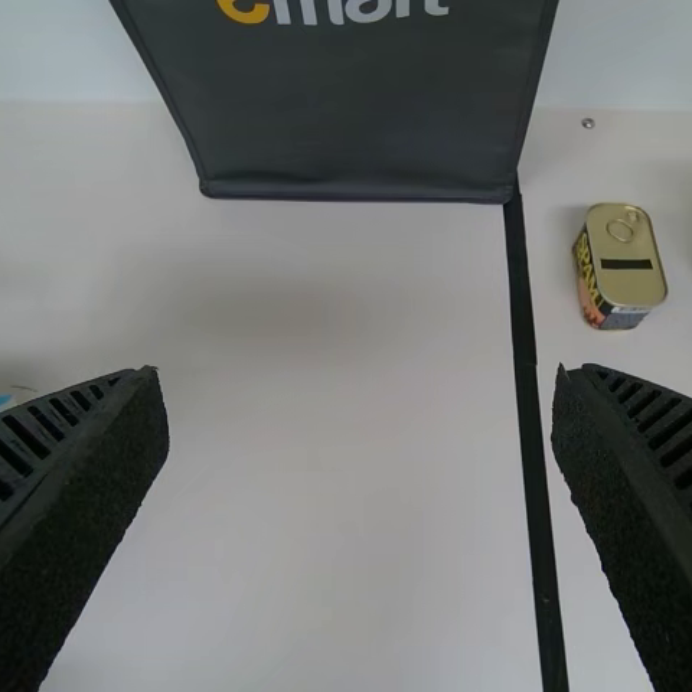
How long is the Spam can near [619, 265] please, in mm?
109
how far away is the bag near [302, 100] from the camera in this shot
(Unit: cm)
44.8
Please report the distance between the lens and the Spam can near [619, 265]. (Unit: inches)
18.3
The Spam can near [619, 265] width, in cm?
6.6
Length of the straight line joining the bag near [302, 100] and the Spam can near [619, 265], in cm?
28.9
